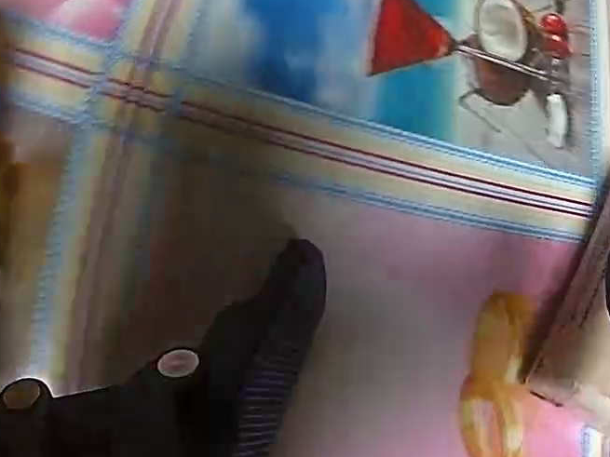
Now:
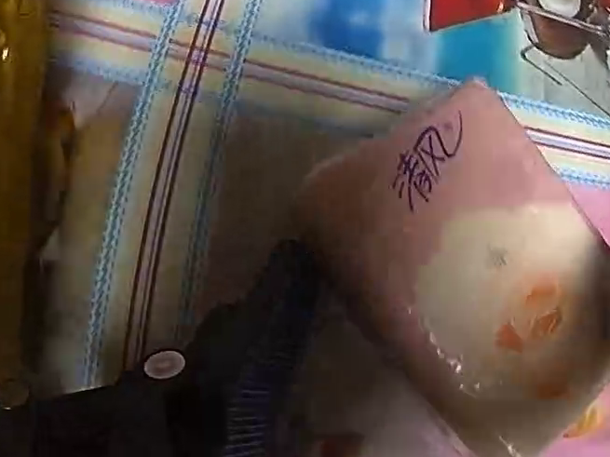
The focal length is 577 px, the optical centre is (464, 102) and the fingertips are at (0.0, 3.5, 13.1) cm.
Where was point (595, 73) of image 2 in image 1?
[534, 121]
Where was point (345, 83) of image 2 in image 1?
[281, 128]
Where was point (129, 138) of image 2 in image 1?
[67, 178]
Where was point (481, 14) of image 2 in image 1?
[421, 58]
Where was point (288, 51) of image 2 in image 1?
[225, 93]
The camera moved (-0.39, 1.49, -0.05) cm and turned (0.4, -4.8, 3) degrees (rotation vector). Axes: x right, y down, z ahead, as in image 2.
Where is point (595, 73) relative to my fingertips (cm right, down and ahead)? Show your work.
Same point in image 1: (534, 121)
Lens distortion: small
Corrected for the turn = (534, 121) rotated by (-0.4, 4.8, -3) degrees = (585, 120)
Disparity in y = 120 - 73 = 47 px
Pixels from centre = 120 - 102 = 18 px
Depth = (focal length * move down - pixels from centre * move ahead) / disparity = (577 * 1.49 - 18 * (-0.05)) / 47 = (859.73 - (-0.9)) / 47 = 860.63 / 47 = 18.3 cm
Right of the camera = (x - centre x) * depth / focal length = (595 - 464) * 18.3 / 577 = 4.2 cm
Down from the camera = (y - centre y) * depth / focal length = (73 - 102) * 18.3 / 577 = -0.9 cm
Offset = (right, down, depth) - fingertips = (4.2, -0.9, 18.3) - (0.0, 3.5, 13.1) = (4.2, -4.4, 5.2) cm
Between the fingers? no
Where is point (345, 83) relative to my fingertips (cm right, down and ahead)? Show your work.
Same point in image 1: (281, 128)
Lens distortion: small
Corrected for the turn = (281, 128) rotated by (-0.4, 4.8, -3) degrees = (335, 139)
Disparity in y = 139 - 83 = 56 px
Pixels from centre = 139 - 102 = 37 px
Depth = (focal length * move down - pixels from centre * move ahead) / disparity = (577 * 1.49 - 37 * (-0.05)) / 56 = (859.73 - (-1.85)) / 56 = 861.58 / 56 = 15.4 cm
Right of the camera = (x - centre x) * depth / focal length = (345 - 464) * 15.4 / 577 = -3.2 cm
Down from the camera = (y - centre y) * depth / focal length = (83 - 102) * 15.4 / 577 = -0.5 cm
Offset = (right, down, depth) - fingertips = (-3.2, -0.5, 15.4) - (0.0, 3.5, 13.1) = (-3.2, -4.0, 2.3) cm
Between the fingers? no
